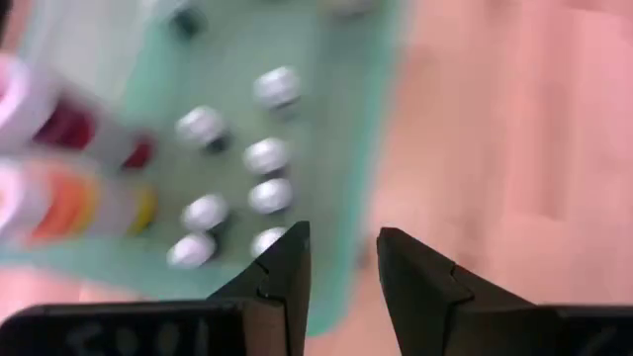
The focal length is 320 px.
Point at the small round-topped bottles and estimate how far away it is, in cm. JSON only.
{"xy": [265, 194], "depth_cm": 18.9}
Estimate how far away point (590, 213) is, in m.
0.210
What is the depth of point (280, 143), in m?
0.215
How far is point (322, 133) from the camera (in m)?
0.217
